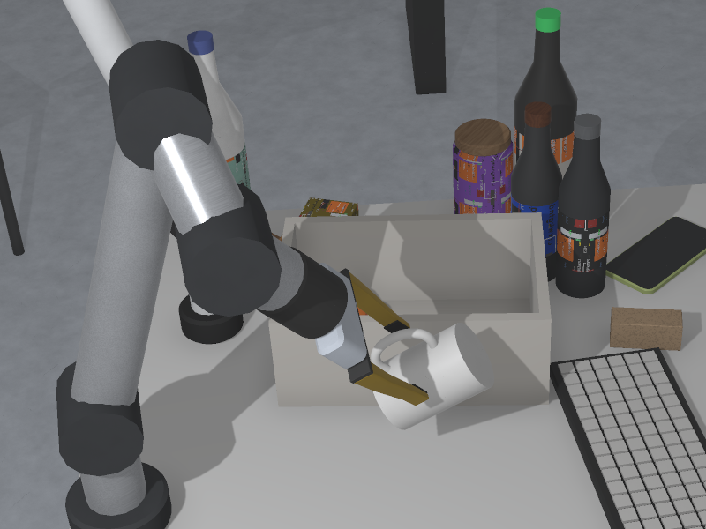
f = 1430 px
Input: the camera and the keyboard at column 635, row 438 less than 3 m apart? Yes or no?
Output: yes
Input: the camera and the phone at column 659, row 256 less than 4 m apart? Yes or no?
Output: yes
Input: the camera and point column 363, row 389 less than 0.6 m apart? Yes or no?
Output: no
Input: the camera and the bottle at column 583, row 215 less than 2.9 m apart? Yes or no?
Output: yes
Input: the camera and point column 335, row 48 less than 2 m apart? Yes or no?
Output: no
